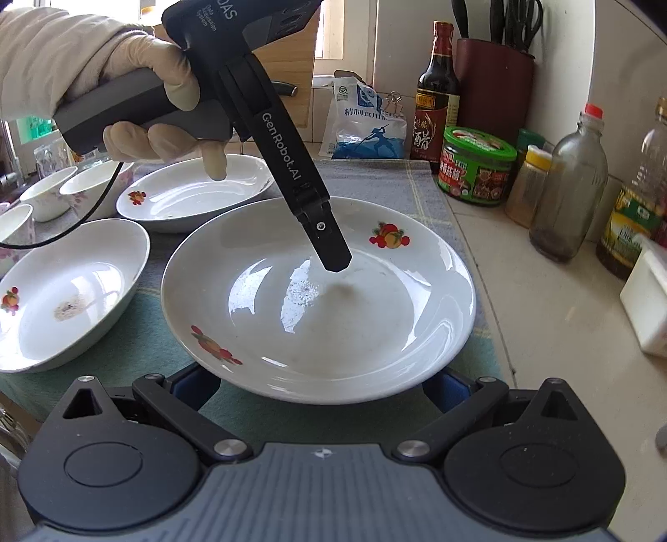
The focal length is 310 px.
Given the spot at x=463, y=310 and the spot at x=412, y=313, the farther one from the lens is the spot at x=412, y=313.
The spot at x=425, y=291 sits 173 millimetres from the camera.
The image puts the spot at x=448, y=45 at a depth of 310 millimetres.
